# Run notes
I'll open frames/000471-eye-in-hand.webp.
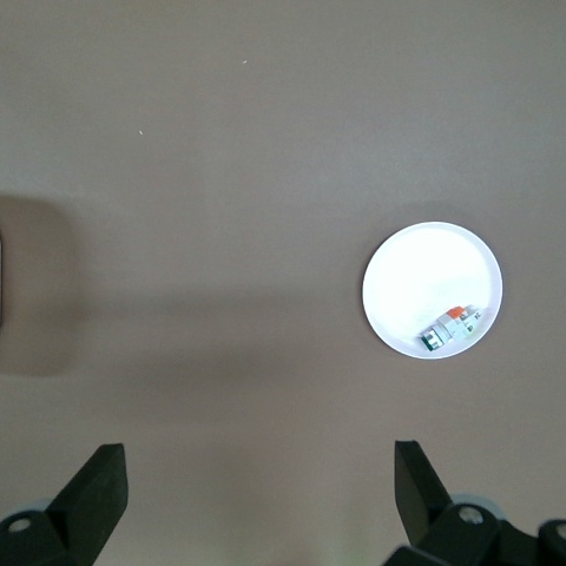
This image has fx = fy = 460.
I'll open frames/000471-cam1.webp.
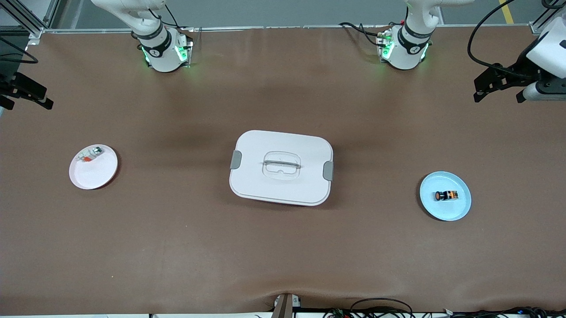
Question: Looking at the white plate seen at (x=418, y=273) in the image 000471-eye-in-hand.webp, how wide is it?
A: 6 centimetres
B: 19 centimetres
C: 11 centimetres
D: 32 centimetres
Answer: B

